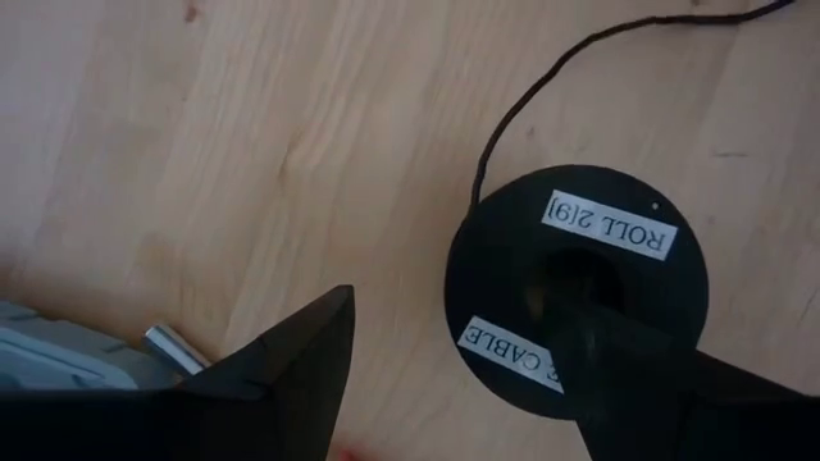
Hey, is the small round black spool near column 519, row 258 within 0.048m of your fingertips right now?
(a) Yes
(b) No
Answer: (a) Yes
